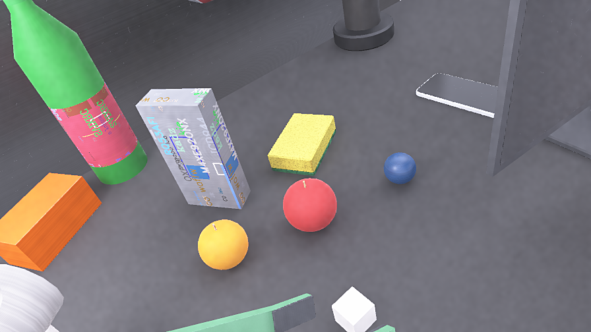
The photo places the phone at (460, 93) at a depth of 67.6 cm.
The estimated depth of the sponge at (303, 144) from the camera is 61.8 cm.
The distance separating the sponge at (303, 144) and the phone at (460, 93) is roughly 28.1 cm.
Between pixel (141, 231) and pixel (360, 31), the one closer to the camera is pixel (141, 231).
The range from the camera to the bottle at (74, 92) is 58.5 cm.
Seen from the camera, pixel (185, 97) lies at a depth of 49.0 cm.
